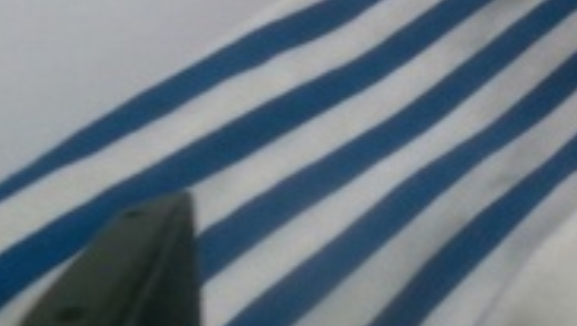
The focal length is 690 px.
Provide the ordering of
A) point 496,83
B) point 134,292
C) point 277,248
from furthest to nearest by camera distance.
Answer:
1. point 496,83
2. point 277,248
3. point 134,292

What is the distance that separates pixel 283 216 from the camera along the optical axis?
0.528 ft

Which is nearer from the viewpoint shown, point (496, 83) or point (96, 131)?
point (96, 131)

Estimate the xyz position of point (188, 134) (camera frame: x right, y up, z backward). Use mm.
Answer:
(-24, 7, -170)

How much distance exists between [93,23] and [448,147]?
10.4 cm

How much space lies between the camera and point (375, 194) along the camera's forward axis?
0.168 meters

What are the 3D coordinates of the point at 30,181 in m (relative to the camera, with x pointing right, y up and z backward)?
(-0.055, -0.004, -0.153)

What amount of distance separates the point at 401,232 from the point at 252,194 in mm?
36

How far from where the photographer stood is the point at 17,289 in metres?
0.135

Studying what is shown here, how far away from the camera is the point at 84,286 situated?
0.243 feet

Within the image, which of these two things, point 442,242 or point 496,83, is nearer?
point 442,242

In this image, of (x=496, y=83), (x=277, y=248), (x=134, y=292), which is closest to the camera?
(x=134, y=292)

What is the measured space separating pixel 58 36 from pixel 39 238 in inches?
2.84

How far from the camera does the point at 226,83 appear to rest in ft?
0.598

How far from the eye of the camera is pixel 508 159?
183 millimetres

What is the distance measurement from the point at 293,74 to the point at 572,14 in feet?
0.341

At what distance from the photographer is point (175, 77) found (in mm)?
177

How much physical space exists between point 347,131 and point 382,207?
0.93 inches

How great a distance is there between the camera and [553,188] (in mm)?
178

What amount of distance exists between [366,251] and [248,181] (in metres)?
0.032

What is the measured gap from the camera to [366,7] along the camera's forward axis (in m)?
0.205

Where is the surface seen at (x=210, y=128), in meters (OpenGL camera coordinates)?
(-0.019, 0.008, -0.173)

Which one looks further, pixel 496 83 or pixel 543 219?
pixel 496 83
